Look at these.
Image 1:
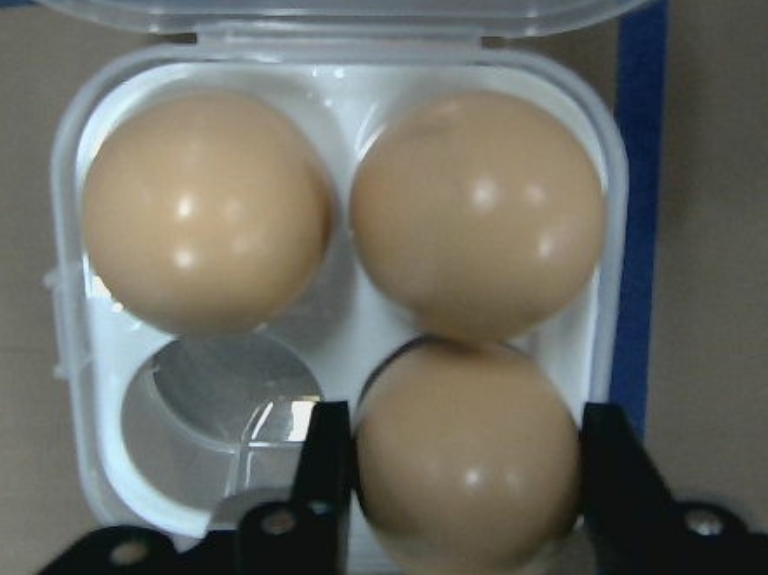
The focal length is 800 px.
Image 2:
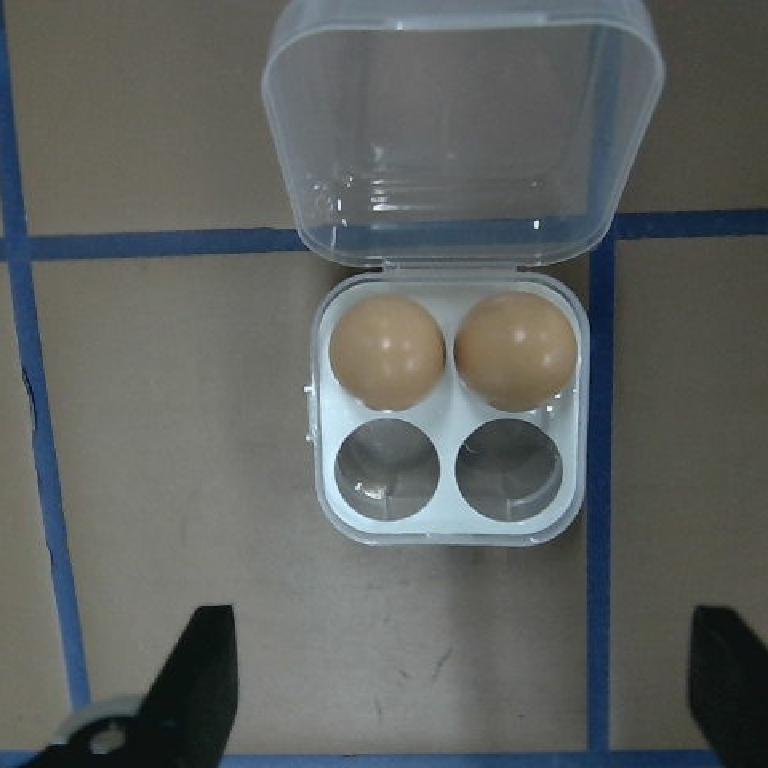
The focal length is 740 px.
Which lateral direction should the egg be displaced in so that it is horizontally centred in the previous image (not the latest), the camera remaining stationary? Right.
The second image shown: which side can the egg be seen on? Right.
